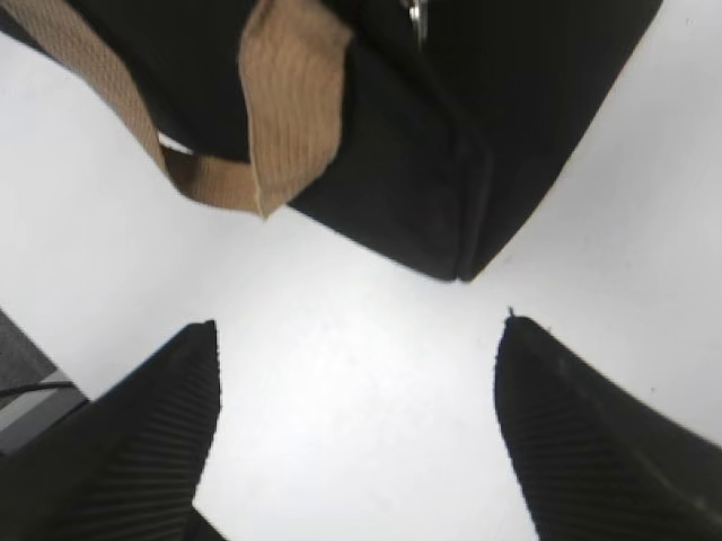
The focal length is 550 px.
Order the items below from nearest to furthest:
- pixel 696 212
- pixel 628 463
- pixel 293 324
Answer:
pixel 628 463, pixel 696 212, pixel 293 324

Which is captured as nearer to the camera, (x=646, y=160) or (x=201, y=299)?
(x=646, y=160)

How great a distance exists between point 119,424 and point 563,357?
0.07 metres

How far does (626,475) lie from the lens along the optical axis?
6.9cm

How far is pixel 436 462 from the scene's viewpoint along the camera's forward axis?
0.30 metres

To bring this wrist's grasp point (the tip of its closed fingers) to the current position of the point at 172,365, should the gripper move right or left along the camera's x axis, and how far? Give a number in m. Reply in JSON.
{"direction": "left", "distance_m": 0.032}

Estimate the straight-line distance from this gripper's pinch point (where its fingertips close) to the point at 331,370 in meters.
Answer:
0.20

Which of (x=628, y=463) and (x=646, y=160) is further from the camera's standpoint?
(x=646, y=160)

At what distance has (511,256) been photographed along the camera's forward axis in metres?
0.28

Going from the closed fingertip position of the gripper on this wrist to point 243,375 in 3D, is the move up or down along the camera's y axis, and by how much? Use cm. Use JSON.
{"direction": "down", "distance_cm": 4.9}

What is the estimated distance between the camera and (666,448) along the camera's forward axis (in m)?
0.07

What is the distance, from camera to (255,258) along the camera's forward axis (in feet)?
1.06

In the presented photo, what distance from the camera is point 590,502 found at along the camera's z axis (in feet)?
0.26

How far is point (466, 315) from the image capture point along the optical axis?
0.952 feet

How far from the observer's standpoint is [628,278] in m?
0.27

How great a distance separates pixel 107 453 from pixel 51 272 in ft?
1.10

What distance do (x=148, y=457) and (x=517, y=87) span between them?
0.25m

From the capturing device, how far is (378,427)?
30.6 cm

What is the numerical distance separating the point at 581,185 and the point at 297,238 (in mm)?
152

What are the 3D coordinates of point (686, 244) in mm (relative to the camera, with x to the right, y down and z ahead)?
(151, -3, 261)

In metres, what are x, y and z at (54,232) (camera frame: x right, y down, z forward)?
(-0.199, -0.011, 0.359)

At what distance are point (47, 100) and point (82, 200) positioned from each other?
0.07 meters

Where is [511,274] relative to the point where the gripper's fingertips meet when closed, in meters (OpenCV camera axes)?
(0.077, -0.013, 0.162)

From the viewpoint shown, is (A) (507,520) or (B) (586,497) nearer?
(B) (586,497)

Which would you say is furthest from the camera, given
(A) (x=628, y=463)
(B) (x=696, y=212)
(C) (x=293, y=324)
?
(C) (x=293, y=324)

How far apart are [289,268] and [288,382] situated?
0.216 feet

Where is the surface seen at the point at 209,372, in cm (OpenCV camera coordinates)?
(-3.1, 2.5, 11.3)
